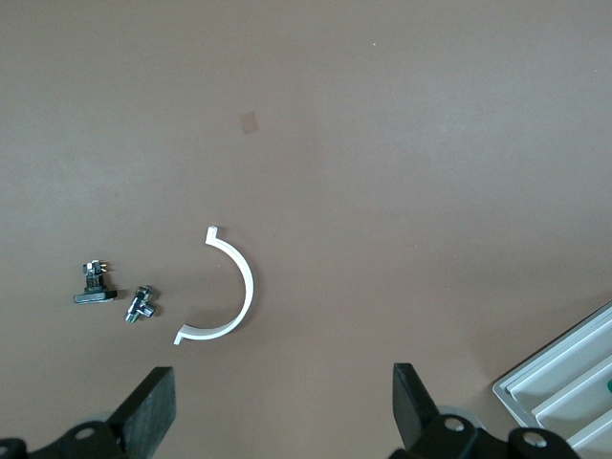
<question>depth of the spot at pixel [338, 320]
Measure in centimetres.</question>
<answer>58.1 centimetres</answer>
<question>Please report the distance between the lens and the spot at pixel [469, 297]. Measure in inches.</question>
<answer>22.6 inches</answer>
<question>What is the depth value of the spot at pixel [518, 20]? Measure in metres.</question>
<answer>0.525 metres</answer>
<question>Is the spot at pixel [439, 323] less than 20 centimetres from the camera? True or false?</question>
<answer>false</answer>
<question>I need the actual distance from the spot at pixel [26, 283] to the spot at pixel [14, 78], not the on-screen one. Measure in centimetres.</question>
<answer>31.1 centimetres</answer>
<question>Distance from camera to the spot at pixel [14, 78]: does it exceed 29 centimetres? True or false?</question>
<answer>true</answer>
